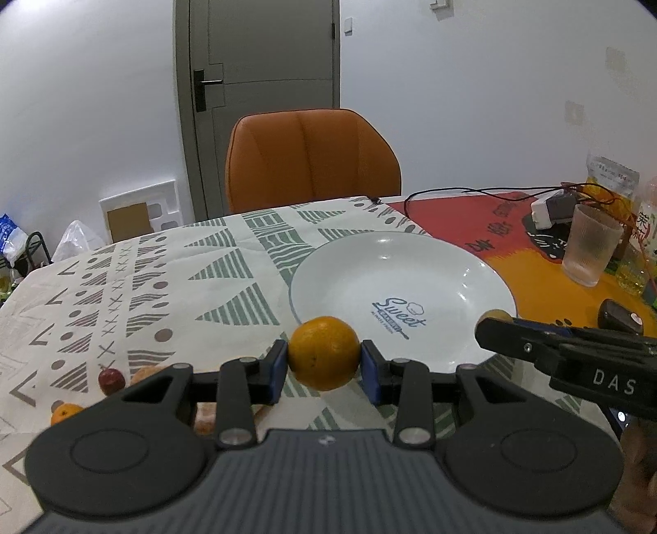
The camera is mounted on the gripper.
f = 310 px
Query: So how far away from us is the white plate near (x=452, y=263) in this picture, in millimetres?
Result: About 319 mm.
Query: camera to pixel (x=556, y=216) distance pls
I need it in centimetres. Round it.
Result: About 45 cm.
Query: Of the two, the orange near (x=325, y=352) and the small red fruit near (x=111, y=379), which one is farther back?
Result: The small red fruit.
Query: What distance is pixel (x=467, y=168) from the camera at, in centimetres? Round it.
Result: About 92 cm.
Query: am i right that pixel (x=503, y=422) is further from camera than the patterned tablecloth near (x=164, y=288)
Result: No.
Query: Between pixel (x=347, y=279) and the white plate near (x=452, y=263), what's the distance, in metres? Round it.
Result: About 0.12 m.
